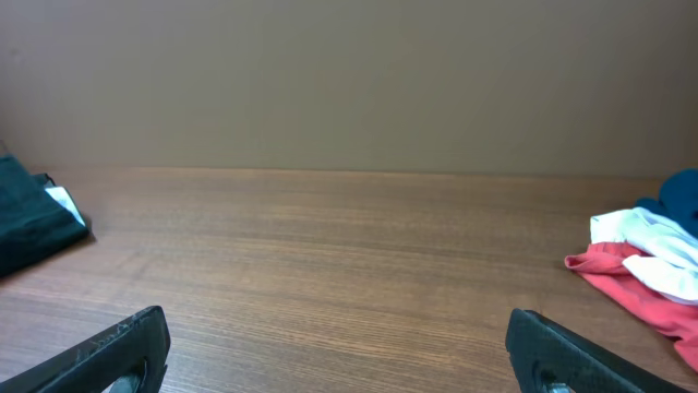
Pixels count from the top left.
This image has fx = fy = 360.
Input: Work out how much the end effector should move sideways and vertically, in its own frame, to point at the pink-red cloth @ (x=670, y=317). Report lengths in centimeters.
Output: right 26.9 and down 14.2
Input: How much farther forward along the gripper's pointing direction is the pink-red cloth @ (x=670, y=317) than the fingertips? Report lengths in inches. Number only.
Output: 6.1
